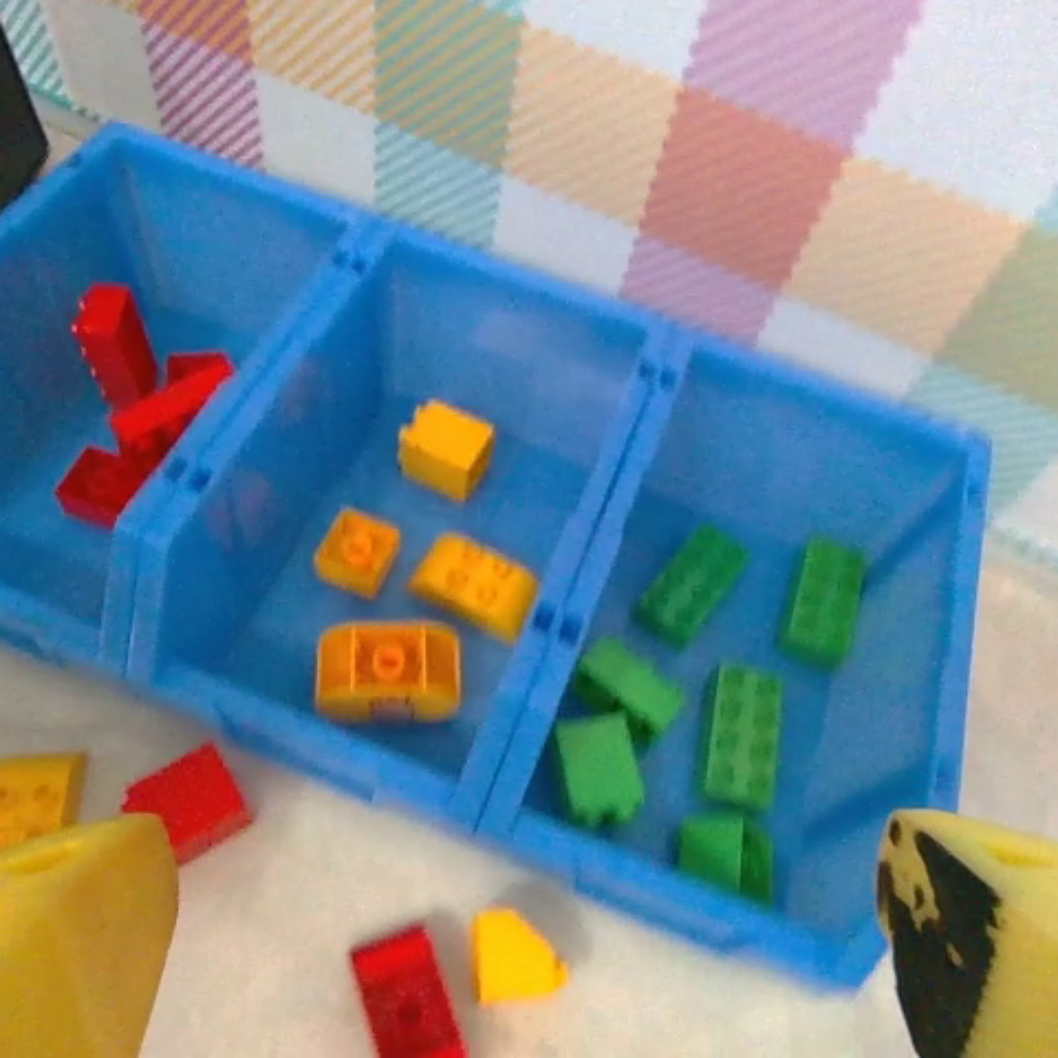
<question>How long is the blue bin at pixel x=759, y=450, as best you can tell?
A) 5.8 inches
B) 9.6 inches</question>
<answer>B</answer>
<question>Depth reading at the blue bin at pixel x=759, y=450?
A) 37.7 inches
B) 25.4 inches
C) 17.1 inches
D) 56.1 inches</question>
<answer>C</answer>
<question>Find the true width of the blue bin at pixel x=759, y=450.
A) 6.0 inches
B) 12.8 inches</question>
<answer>A</answer>
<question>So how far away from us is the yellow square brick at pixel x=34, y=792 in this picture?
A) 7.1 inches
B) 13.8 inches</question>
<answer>B</answer>
